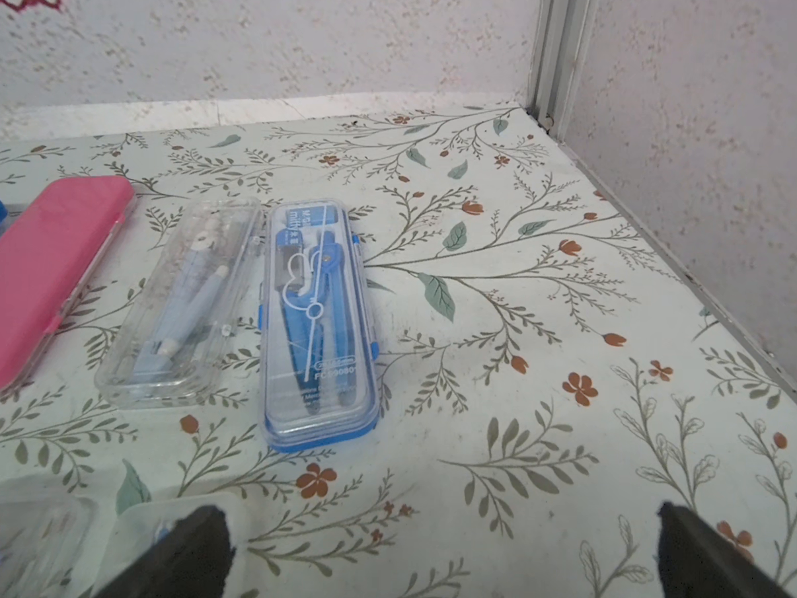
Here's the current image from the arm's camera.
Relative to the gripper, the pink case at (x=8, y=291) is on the left.
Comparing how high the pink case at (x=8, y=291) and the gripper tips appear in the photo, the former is higher.
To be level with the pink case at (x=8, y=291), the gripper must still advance 5.3 in.
